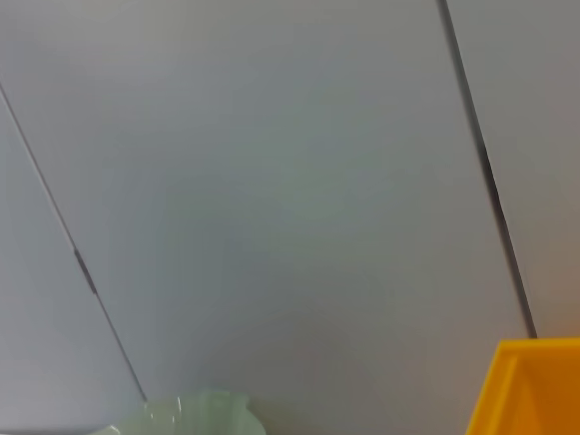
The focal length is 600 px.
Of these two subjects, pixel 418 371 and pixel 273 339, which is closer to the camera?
pixel 418 371

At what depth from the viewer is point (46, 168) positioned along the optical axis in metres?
0.550

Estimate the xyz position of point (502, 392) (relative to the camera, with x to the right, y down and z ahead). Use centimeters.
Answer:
(10.8, 8.9, 30.8)

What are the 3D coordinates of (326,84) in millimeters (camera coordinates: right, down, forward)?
(23, -84, 380)

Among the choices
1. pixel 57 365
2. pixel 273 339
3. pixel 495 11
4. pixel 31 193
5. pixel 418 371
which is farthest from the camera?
pixel 57 365

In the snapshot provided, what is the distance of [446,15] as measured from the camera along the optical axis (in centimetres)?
32.8

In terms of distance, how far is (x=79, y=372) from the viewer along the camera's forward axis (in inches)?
25.53

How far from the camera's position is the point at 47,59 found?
19.63 inches

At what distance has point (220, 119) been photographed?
1.427ft

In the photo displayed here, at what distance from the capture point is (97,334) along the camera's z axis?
23.98 inches

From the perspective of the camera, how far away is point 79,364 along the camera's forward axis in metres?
0.643

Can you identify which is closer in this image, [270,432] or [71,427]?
[270,432]

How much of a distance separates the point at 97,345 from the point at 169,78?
0.306 meters

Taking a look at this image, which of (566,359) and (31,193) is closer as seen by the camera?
(566,359)

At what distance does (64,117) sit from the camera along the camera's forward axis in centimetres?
51.5

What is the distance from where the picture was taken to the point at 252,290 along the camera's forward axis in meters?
0.484

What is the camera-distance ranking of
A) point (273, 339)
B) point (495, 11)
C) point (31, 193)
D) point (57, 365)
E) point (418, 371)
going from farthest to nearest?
point (57, 365)
point (31, 193)
point (273, 339)
point (418, 371)
point (495, 11)

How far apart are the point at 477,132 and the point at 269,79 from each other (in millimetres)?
141

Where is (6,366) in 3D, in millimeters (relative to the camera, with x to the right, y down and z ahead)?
(-327, 173, 711)

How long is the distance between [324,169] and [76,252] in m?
0.290

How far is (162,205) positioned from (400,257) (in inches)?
8.13

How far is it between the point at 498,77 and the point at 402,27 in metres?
0.061

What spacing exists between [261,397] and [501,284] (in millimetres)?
246
